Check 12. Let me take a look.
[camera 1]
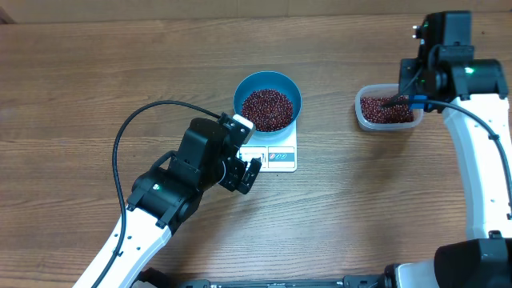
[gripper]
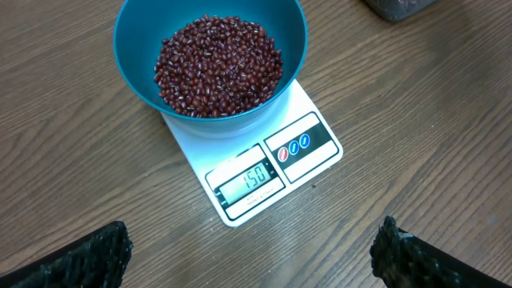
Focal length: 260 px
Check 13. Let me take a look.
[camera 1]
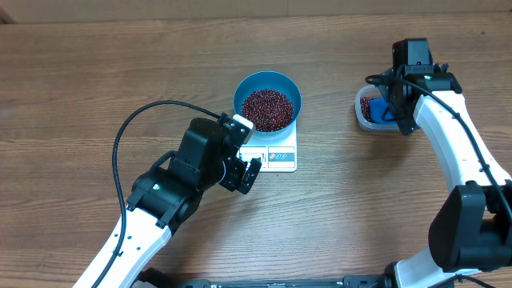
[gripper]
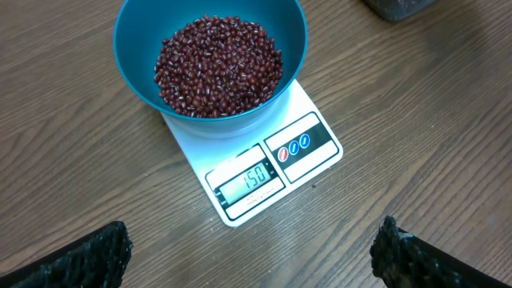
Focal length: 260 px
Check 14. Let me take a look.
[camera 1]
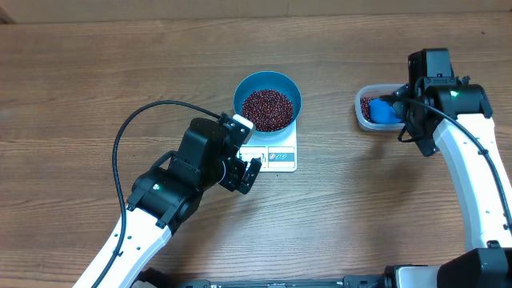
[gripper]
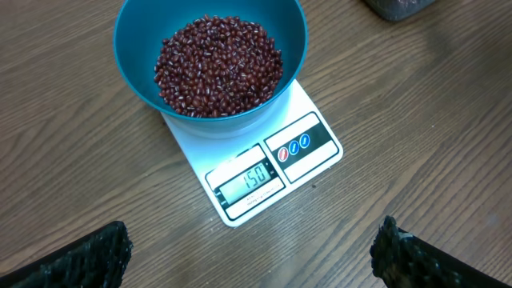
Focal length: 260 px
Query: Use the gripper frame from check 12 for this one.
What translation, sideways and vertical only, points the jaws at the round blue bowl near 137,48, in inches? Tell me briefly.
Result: 4.5 inches left and 1.8 inches up, roughly.
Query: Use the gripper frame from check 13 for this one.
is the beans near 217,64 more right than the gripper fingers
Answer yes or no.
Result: no
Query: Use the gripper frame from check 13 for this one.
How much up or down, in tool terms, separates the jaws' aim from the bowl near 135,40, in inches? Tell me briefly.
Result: Should be 2.1 inches up.
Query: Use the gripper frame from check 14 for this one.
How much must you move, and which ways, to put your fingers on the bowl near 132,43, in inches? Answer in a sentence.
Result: I'd say 4.6 inches left, 2.0 inches up and 7.3 inches forward.
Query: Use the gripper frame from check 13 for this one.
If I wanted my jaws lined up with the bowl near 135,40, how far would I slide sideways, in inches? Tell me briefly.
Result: Approximately 4.5 inches left.
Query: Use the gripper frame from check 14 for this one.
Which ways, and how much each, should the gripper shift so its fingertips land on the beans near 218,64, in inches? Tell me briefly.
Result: Roughly 1.6 inches left, 1.1 inches up and 8.2 inches forward.
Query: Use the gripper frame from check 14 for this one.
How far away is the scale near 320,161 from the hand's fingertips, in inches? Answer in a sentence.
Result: Distance is 8.0 inches.
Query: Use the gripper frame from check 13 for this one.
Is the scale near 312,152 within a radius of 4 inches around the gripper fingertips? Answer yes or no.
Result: no
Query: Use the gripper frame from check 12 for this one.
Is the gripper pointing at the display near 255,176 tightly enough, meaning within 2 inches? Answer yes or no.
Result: no
